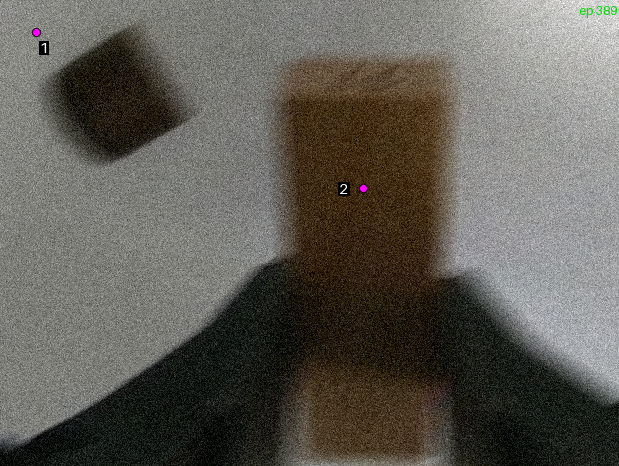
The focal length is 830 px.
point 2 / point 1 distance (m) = 0.18
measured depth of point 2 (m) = 0.12
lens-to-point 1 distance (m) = 0.27
